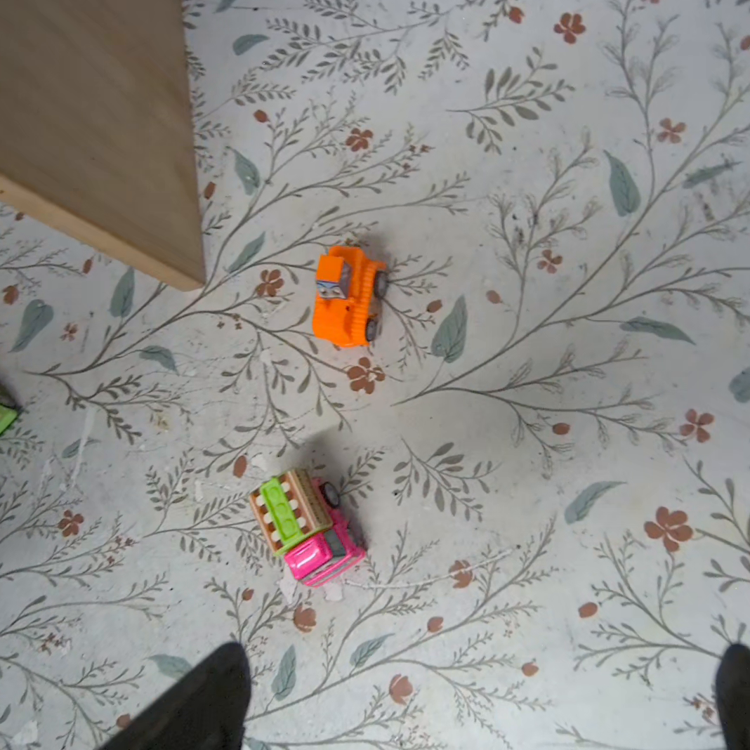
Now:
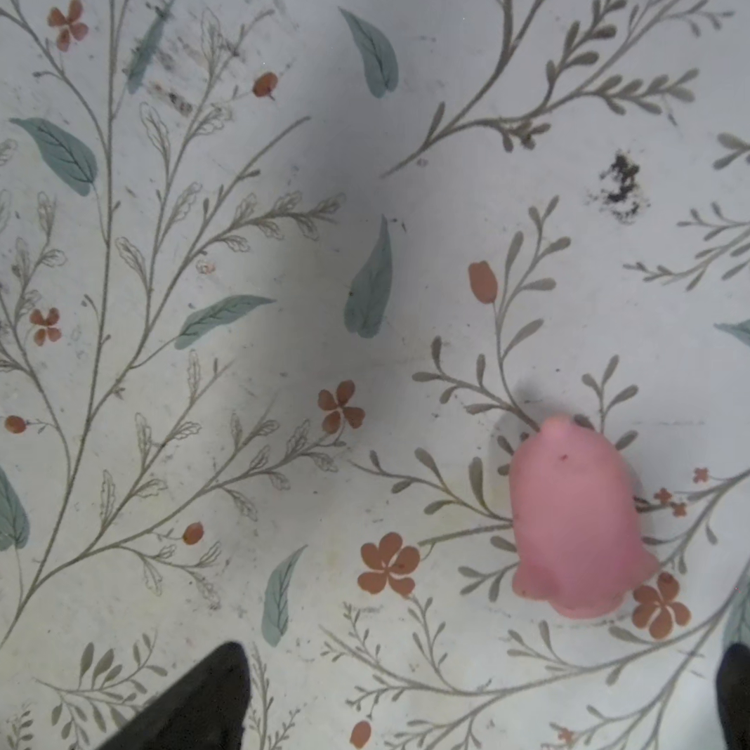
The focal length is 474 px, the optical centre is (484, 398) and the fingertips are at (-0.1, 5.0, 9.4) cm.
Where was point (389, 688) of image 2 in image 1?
[623, 596]
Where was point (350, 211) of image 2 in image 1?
out of view
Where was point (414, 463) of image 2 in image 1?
[722, 484]
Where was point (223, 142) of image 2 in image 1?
[719, 248]
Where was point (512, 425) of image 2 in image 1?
out of view
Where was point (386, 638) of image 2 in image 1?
[640, 567]
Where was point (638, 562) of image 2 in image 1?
out of view
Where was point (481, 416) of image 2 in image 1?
out of view
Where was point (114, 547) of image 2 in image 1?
[505, 401]
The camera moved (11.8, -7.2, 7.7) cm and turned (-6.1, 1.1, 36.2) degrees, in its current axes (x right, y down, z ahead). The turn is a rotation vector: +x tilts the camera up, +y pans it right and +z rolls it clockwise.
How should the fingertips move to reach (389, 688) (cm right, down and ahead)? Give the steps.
In image 1: (623, 596)
Lens distortion: small
Without the rotation = (623, 596) rotated by (6.1, -1.1, -36.2) degrees = (682, 429)
Shift in x = 682 - 389 = 293 px
Pixels from centre = 682 - 484 = 198 px
Depth = (focal length * move right - pixels from centre * move ahead) / shift = (474 * 11.8 - 198 * 7.7) / 293 = (5593.2 - 1524.6) / 293 = 4068.6 / 293 = 13.9 cm
Right of the camera ≈ -2.8 cm
Down from the camera ≈ 8.0 cm
Offset = (right, down, depth) - fingertips = (-2.8, 8.0, 13.9) - (-0.1, 5.0, 9.4) = (-2.7, 3.0, 4.5) cm
Between the fingers? no
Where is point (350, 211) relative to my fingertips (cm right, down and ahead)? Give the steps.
In image 1: out of view, so can't triangulate
Estimated depth ≈ 13.7 cm
Right of the camera ≈ -3.9 cm
Down from the camera ≈ -5.1 cm
Offset = (right, down, depth) - fingertips = (-3.9, -5.1, 13.7) - (-0.1, 5.0, 9.4) = (-3.8, -10.1, 4.3) cm
Between the fingers? no
